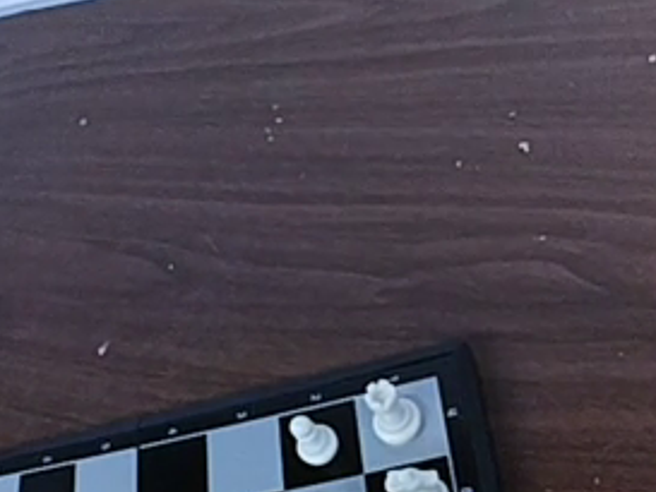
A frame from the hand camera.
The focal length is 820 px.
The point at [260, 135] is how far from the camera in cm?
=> 43.8 centimetres
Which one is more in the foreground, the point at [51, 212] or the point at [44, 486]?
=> the point at [44, 486]
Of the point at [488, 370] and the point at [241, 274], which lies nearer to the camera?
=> the point at [488, 370]
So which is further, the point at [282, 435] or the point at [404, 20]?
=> the point at [404, 20]
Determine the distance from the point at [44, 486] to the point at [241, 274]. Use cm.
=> 13.4 centimetres
